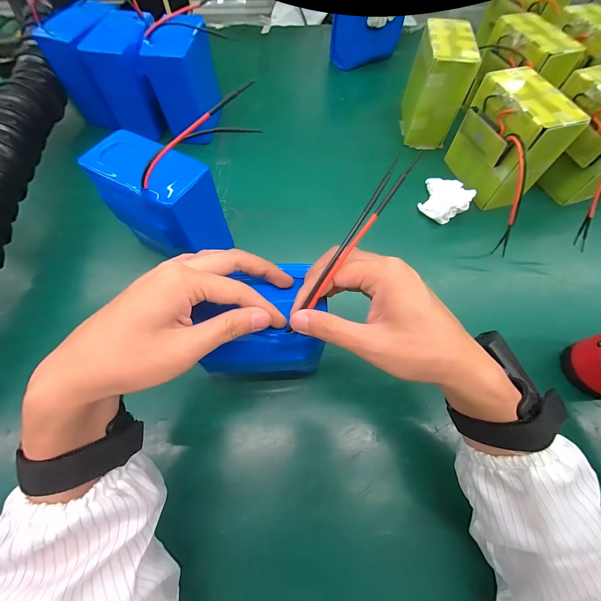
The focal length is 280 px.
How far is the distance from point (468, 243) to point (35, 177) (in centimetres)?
68.8

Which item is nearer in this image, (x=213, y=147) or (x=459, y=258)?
(x=459, y=258)

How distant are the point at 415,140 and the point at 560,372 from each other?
0.45 metres

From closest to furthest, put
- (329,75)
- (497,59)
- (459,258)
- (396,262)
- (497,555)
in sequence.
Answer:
(396,262) → (497,555) → (459,258) → (497,59) → (329,75)

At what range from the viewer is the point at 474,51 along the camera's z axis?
43.5cm

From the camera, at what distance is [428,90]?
469 millimetres

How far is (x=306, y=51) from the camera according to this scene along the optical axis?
0.76 m

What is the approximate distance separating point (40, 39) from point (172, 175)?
0.40 meters

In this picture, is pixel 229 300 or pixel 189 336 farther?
pixel 229 300

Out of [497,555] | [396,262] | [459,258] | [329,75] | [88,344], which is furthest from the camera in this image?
[329,75]

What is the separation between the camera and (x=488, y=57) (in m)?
0.52

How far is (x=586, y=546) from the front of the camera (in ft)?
0.57

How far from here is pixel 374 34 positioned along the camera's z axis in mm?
620

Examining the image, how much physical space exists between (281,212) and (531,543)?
491 millimetres

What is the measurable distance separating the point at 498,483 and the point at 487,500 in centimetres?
1.5

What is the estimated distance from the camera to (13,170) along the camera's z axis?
38.4 centimetres

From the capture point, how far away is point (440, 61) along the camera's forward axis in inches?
17.02

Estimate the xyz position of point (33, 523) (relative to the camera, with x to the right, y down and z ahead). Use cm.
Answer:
(-15.1, 12.6, 15.7)

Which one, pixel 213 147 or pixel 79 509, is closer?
pixel 79 509

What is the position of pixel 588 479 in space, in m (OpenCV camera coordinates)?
(0.189, 0.118, 0.183)

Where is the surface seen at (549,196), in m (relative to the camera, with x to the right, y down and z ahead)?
(0.449, -0.186, 0.500)

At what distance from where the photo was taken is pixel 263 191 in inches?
20.33

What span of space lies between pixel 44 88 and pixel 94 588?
2.284ft
